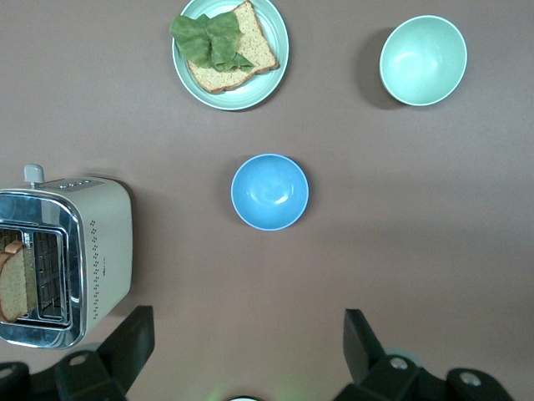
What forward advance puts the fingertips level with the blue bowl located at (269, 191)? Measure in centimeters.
44.7 cm forward.
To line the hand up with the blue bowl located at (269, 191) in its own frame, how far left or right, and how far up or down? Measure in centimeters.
1.0 cm right, 4.6 cm up.
